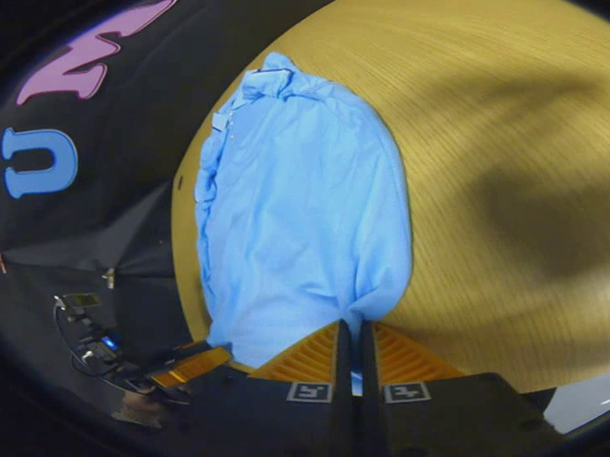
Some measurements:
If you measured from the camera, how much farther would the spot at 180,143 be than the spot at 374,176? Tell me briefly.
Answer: Just about 52.5 cm.
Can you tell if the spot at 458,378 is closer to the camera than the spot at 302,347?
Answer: yes
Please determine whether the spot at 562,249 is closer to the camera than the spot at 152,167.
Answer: yes
